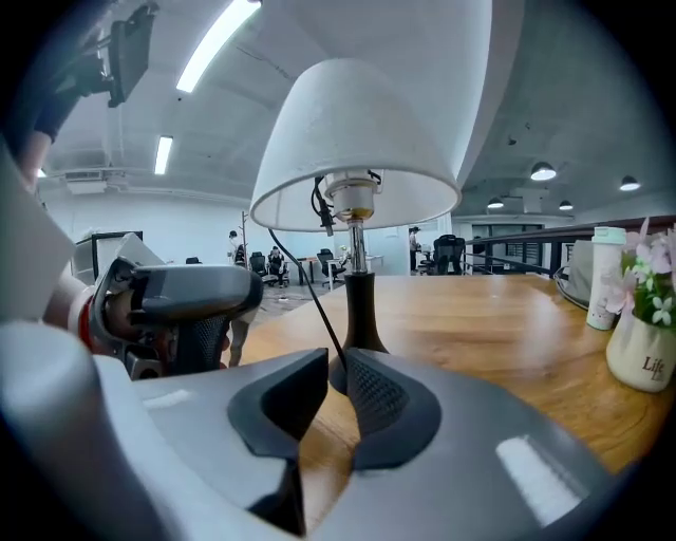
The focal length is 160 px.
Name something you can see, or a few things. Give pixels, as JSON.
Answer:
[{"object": "black cord", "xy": [320, 310]}]

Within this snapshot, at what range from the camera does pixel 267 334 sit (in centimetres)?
30.5

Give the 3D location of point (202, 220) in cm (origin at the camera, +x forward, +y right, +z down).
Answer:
(320.6, -344.6, -122.8)

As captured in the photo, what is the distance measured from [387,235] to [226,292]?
3552 mm

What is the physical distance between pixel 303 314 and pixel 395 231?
3310mm

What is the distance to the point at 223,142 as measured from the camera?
2145 mm

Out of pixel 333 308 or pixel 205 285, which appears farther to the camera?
pixel 333 308

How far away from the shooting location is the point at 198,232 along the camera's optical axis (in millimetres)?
3142

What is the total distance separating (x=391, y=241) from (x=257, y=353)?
135.52 inches

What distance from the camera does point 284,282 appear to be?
4.483 m

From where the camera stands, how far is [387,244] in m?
3.387

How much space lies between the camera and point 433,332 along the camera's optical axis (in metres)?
0.262

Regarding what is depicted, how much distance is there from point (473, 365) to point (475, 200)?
5.771 metres

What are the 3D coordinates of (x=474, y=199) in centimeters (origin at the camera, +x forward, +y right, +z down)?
(374.9, 410.0, -211.6)

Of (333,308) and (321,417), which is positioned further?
(333,308)

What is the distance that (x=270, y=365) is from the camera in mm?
72

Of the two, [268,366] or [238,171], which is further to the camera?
[238,171]

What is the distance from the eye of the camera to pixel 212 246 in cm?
346.3
